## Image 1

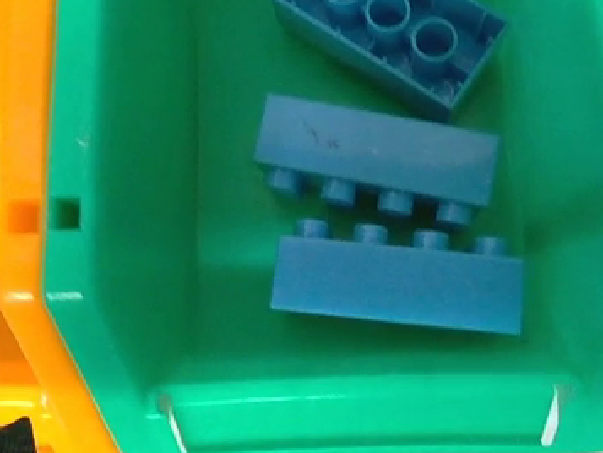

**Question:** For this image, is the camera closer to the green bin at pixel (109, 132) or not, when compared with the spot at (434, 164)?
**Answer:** Yes.

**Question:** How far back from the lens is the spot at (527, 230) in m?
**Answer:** Approx. 0.188 m.

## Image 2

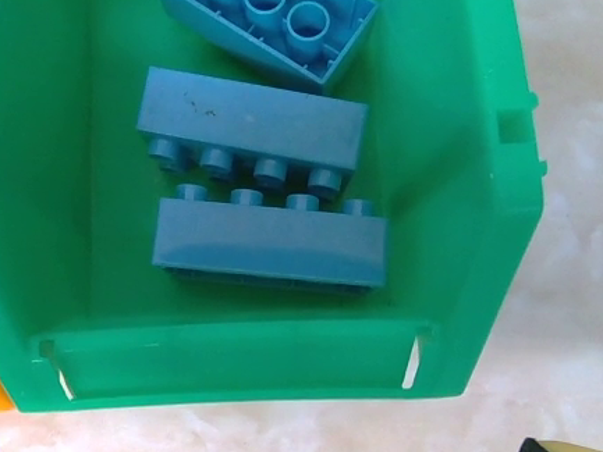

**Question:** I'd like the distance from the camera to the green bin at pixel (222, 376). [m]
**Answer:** Approx. 0.137 m.

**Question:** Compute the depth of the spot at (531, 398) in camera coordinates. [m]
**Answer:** Approx. 0.177 m.

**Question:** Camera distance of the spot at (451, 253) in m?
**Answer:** Approx. 0.127 m.

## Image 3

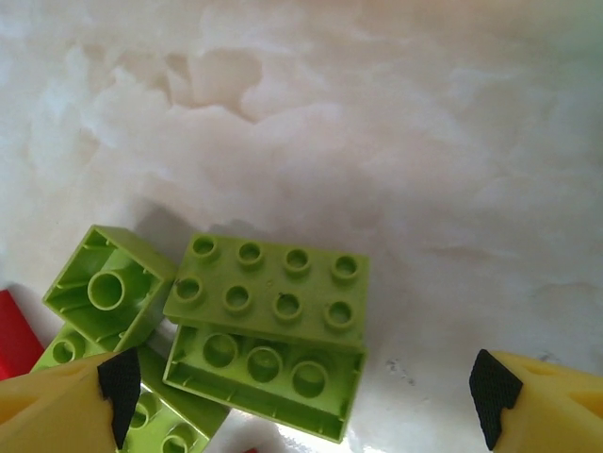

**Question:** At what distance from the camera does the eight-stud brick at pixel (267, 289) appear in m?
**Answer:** Approx. 0.121 m.

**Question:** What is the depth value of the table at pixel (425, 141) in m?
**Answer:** Approx. 0.135 m.

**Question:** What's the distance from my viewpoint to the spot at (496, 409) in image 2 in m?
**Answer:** Approx. 0.176 m.

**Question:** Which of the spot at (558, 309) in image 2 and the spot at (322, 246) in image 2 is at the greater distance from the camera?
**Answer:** The spot at (558, 309) in image 2.

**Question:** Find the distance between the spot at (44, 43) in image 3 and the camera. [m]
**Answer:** Approx. 0.153 m.

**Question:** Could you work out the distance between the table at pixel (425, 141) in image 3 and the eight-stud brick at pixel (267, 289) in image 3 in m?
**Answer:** Approx. 0.077 m.

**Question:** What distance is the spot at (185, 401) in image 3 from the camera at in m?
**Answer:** Approx. 0.126 m.

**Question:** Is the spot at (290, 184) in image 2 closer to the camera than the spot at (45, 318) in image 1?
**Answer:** No.

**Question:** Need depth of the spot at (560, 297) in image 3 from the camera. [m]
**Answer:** Approx. 0.128 m.

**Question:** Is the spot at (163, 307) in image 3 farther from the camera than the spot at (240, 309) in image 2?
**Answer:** No.

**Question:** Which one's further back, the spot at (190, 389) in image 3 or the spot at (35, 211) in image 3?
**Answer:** The spot at (35, 211) in image 3.

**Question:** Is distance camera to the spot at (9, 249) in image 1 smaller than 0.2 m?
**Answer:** Yes.

